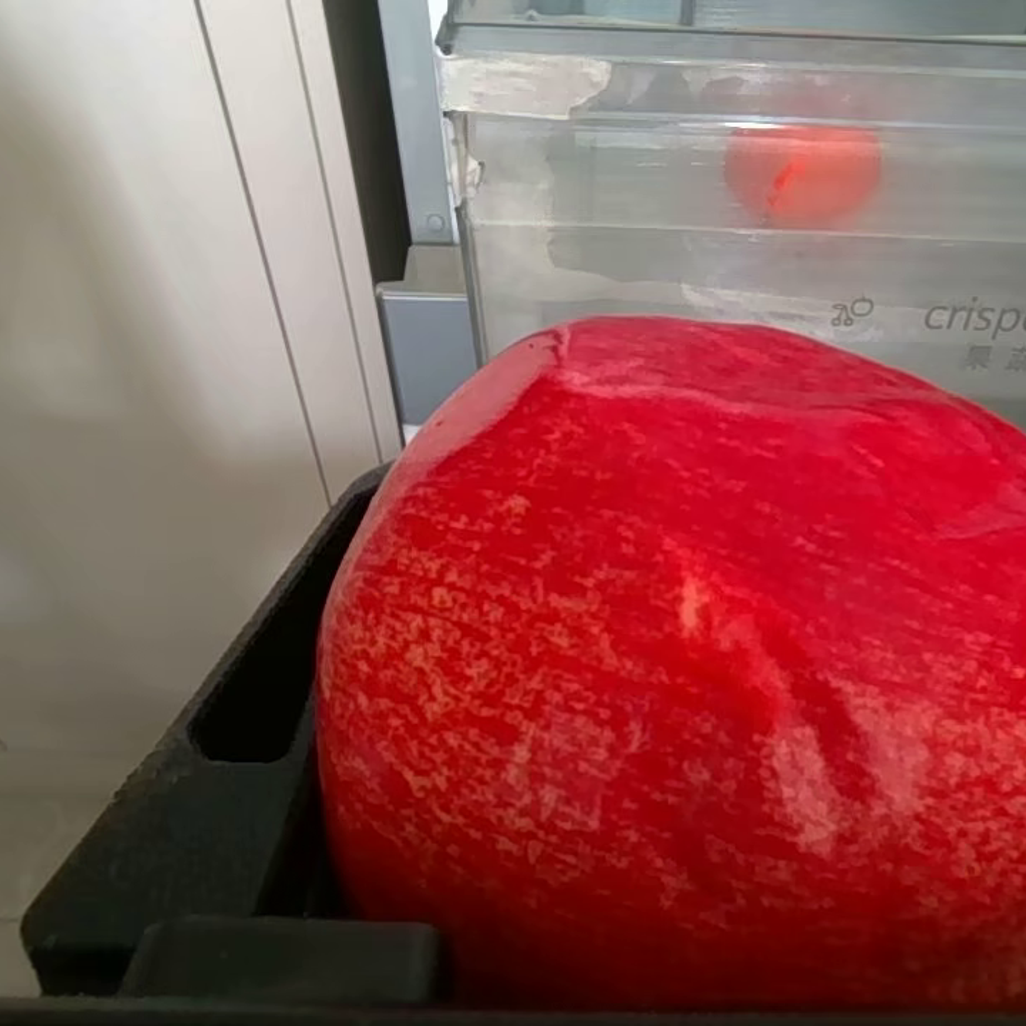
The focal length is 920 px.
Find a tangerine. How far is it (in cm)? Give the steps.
Location: (801, 171)
Edge pixels: (724, 173), (877, 179)
Span in the image = √((877 - 724)² + (179 - 173)²) = 153 px
Real span ≈ 5.5 cm
Depth = focal length × real span / span in the image = 920 × 5.5 / 153 = 33.1 cm
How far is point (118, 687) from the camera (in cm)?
98.2
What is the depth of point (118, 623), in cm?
90.2
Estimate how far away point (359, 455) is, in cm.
74.4
